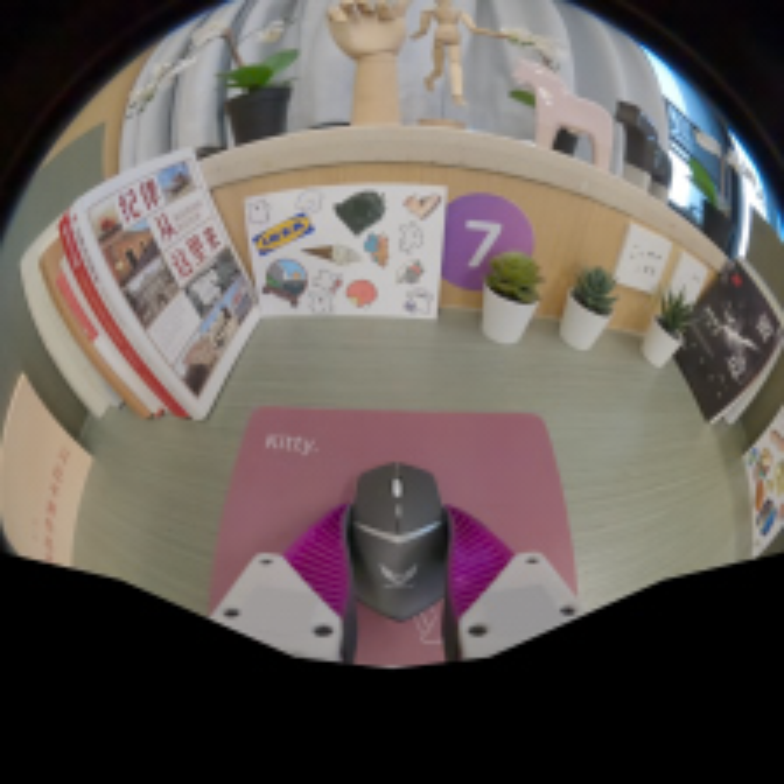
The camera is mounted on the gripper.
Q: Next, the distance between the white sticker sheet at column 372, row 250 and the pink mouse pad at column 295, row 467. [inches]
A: 8.7 inches
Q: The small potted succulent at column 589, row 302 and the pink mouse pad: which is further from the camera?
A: the small potted succulent
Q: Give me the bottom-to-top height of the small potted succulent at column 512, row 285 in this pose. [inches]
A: 3.5 inches
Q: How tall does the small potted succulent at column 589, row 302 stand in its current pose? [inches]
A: 3.5 inches
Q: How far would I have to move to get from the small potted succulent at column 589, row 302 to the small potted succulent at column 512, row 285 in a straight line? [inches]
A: 4.0 inches
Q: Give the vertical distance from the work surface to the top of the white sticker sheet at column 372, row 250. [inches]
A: 5.5 inches
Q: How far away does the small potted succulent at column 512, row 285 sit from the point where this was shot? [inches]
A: 10.9 inches
